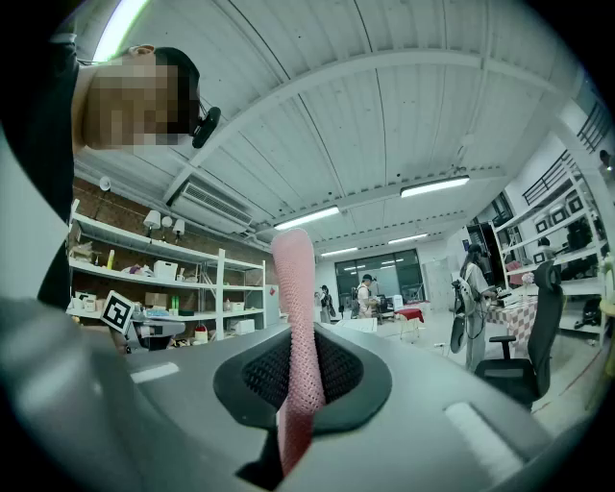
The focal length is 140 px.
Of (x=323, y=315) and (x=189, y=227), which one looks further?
(x=323, y=315)

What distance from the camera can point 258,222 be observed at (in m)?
3.131

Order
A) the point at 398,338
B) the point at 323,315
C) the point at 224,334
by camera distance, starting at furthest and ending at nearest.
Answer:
the point at 323,315
the point at 398,338
the point at 224,334

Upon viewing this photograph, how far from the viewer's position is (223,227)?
2.542 meters

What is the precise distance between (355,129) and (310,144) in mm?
537

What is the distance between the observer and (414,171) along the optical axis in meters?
1.851

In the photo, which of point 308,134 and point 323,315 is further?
point 323,315

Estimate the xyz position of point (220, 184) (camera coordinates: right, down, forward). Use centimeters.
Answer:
(-127.8, -94.4, 184.7)

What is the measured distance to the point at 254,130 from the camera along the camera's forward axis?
1240mm

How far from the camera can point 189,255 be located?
169.8 centimetres

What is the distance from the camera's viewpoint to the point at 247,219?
2545 millimetres

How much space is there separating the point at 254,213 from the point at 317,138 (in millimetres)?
1887

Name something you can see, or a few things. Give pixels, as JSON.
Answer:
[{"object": "pink cloth", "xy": [295, 317]}]

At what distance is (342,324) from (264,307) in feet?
4.999

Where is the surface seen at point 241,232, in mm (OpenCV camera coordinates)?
(-1351, -352, 2816)

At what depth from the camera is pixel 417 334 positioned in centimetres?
252.8

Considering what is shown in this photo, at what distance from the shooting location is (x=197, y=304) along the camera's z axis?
2050 millimetres

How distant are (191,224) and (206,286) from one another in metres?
1.248
